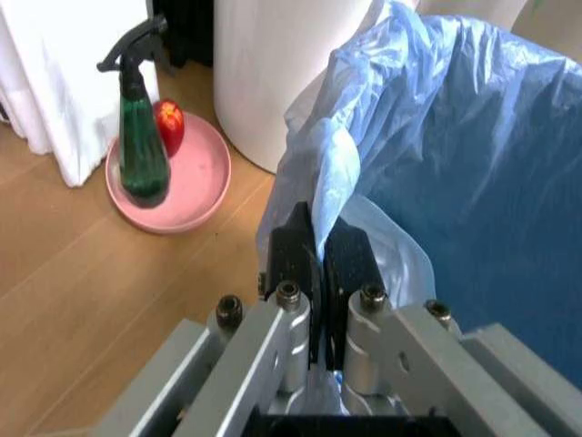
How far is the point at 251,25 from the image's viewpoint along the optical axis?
1.484ft

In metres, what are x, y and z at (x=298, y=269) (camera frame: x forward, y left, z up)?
(0.102, -0.003, -0.013)

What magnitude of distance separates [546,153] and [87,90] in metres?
0.545

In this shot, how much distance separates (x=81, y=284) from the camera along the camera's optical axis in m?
0.430

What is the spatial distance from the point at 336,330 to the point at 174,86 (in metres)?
0.667

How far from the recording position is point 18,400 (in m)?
0.357

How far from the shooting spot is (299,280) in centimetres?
9.8

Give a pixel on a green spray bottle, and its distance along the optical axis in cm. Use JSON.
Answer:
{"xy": [141, 119], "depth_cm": 42.1}

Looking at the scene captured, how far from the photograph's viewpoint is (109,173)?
49.6 cm

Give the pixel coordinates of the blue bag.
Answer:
[331, 182]

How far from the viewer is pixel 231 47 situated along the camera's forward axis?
1.654 ft

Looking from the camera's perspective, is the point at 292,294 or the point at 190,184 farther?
the point at 190,184

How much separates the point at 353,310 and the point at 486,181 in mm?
171

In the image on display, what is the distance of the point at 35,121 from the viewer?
458 millimetres

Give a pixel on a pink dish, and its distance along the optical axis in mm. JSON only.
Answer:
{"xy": [195, 182], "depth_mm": 552}

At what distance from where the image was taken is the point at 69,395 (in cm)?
37.1

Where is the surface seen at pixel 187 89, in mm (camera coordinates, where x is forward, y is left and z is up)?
(659, 230, 220)

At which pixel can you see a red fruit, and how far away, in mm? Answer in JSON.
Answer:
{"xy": [169, 126], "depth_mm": 512}

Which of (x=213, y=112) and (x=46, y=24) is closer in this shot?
(x=46, y=24)

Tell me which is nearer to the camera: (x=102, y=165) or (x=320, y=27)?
(x=320, y=27)

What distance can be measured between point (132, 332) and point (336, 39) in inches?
17.01
